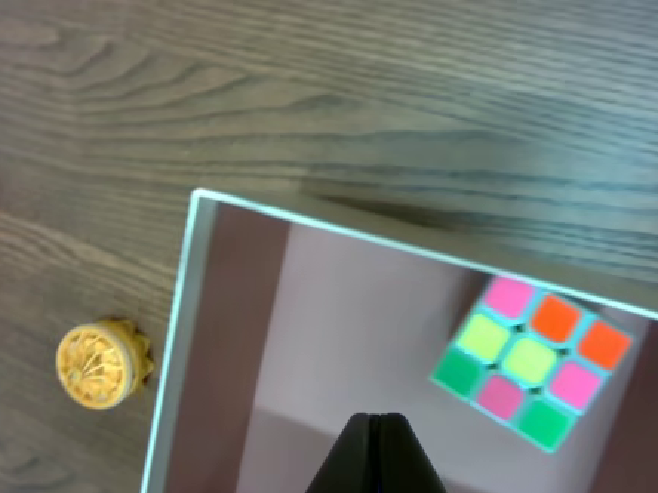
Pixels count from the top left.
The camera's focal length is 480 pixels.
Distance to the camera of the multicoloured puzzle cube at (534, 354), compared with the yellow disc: closer.
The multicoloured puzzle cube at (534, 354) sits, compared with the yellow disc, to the right in the photo.
